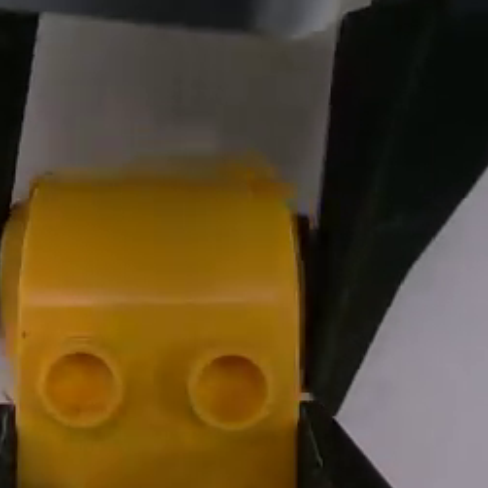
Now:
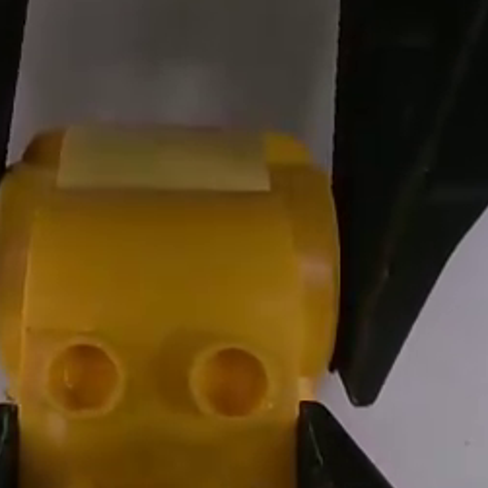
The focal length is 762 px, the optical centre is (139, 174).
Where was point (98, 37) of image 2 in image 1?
[142, 74]
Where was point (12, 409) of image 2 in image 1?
on the gripper
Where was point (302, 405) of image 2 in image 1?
on the gripper
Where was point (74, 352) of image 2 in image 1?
moved
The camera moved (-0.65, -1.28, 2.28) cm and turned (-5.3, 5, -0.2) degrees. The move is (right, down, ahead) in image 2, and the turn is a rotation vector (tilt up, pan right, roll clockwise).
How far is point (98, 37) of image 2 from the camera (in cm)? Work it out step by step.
In image 1: (142, 74)
Lens distortion: small
Without the rotation = (142, 74) rotated by (5.3, -5, 0.2) degrees = (75, 1)
Disparity in y = 1 - 37 = -36 px
Pixels from centre = 1 - 174 = -173 px
Depth = (focal length * move down - pixels from centre * move ahead) / disparity = (762 * (-1.28) - (-173) * 2.28) / (-36) = (-975.36 - (-394.44)) / (-36) = -580.92 / (-36) = 16.1 cm
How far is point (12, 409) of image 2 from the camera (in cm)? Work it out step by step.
In image 1: it moves with the camera, so can't triangulate
Depth by eye ≈ 8.9 cm
